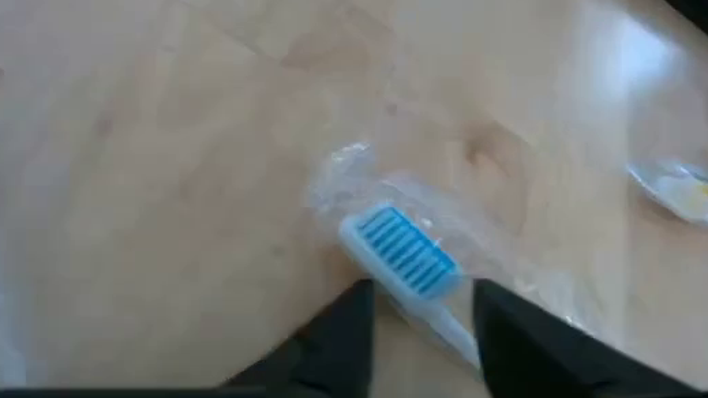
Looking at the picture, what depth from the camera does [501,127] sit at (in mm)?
157

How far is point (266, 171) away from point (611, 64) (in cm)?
18.4

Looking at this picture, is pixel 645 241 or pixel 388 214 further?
pixel 645 241

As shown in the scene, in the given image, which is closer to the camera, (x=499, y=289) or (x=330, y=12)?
(x=499, y=289)

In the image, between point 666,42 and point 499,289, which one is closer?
point 499,289

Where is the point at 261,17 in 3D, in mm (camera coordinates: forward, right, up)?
(136, -28, 54)

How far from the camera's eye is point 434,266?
0.11 meters

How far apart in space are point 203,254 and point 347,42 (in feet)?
0.28

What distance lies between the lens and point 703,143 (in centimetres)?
21.2

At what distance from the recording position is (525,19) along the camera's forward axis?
19.5cm

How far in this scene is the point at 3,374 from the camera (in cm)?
7.7

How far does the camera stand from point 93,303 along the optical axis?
87mm

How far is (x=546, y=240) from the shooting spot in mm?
141

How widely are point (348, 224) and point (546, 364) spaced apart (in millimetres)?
61

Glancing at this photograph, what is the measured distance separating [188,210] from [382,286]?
1.94 inches

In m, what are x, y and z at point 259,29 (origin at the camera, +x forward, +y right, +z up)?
(0.134, -0.027, 0.050)

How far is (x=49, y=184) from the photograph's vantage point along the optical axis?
0.09 m

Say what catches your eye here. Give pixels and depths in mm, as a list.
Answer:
- wrapped blue-bristled toothbrush (403, 256): 108 mm
